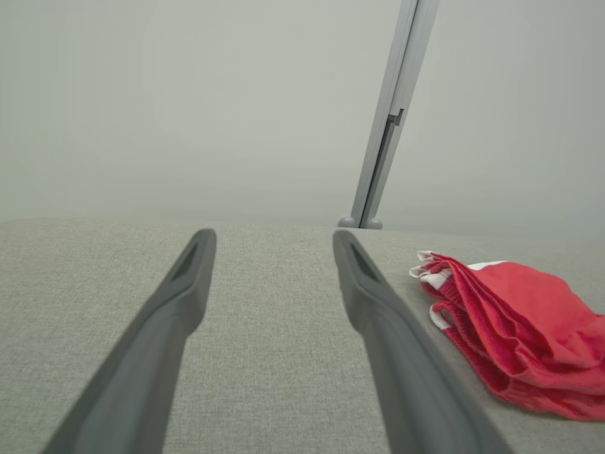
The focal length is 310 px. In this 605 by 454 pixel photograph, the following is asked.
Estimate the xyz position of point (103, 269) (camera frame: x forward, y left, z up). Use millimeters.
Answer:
(300, 203, -44)

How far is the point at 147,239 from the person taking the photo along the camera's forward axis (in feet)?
1.19

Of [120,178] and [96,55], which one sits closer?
[96,55]

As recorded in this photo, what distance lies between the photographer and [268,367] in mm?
228

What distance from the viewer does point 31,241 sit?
13.18 inches

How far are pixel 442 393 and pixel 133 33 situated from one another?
0.69 meters

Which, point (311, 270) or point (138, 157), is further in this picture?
point (138, 157)

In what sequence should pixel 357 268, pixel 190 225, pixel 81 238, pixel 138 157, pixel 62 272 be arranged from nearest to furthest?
pixel 357 268 < pixel 62 272 < pixel 81 238 < pixel 190 225 < pixel 138 157

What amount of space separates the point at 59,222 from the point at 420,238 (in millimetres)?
505

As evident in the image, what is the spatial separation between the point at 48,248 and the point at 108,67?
405 millimetres

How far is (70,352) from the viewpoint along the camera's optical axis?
0.706ft

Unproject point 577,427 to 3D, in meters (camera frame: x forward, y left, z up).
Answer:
(0.221, -0.196, -0.142)

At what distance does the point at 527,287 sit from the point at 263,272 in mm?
237

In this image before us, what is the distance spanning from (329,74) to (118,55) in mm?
404

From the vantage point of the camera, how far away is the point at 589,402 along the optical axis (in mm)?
224

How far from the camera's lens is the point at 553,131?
2.326 feet

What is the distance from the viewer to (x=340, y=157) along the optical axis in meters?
0.69

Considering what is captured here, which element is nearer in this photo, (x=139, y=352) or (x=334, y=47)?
(x=139, y=352)

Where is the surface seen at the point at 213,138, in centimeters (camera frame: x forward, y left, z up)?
(63.7, 18.9, 18.8)

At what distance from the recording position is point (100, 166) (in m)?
0.64

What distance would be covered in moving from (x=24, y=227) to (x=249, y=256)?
0.986 feet

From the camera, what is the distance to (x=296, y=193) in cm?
72.1

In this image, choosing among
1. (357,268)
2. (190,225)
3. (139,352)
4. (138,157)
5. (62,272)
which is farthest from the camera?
(138,157)
